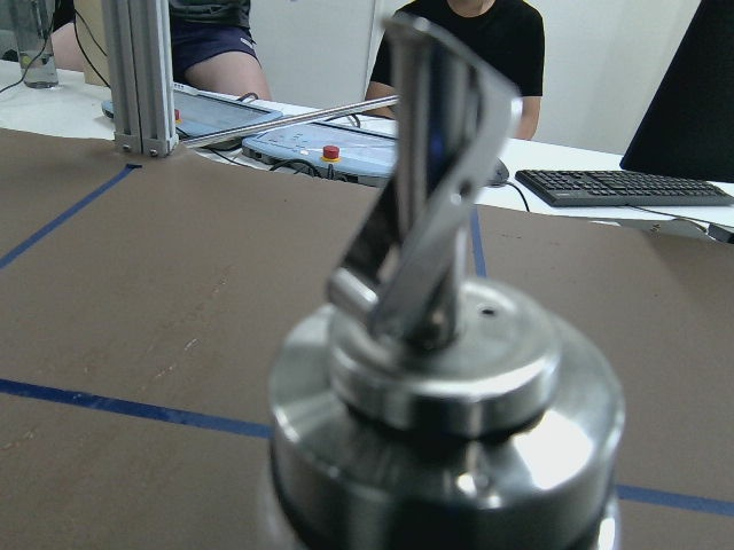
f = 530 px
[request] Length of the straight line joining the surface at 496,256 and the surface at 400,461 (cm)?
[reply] It comes to 41.9 cm.
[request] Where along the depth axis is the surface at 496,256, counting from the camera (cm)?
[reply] Depth: 54.6 cm.
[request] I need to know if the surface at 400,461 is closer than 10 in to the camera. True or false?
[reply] True.
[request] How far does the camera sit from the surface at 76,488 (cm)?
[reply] The camera is 26.8 cm from the surface at 76,488.
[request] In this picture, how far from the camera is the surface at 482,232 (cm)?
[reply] 58.9 cm from the camera.
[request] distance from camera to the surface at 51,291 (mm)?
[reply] The camera is 401 mm from the surface at 51,291.
